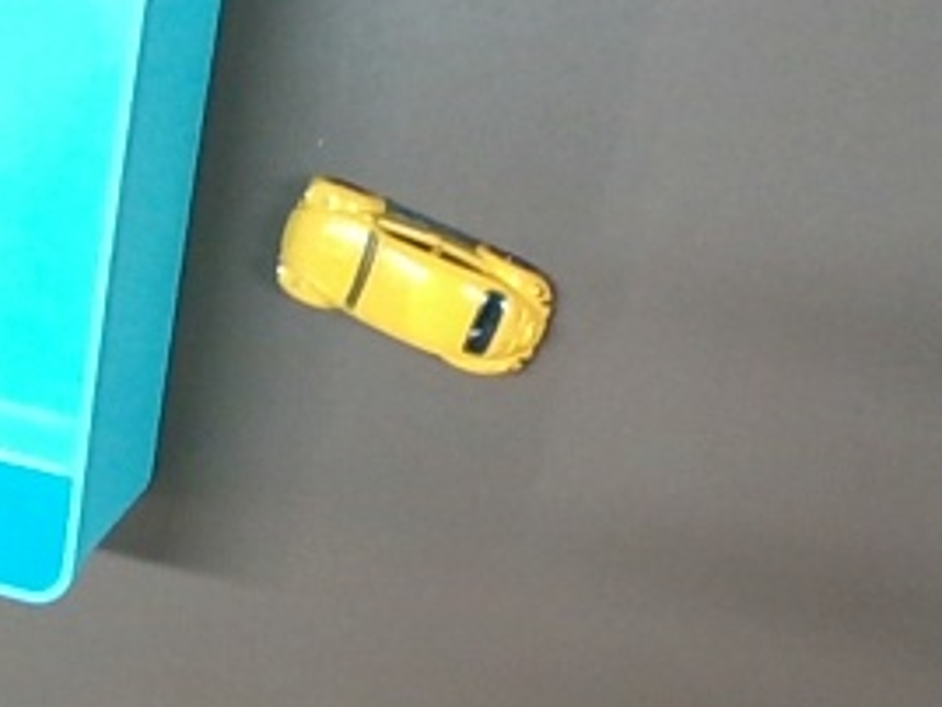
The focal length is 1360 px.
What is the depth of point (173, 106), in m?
0.476
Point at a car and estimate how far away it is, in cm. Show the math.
Pixel: (449, 295)
Endpoints: (285, 225), (543, 334)
Size in pixels = √((543 - 285)² + (334 - 225)²) = 280 px
Physical size ≈ 10.5 cm
Depth = focal length · physical size / size in pixels = 1360 · 10.5 / 280 = 51.0 cm
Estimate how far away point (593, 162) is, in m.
0.520
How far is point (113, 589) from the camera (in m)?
0.586
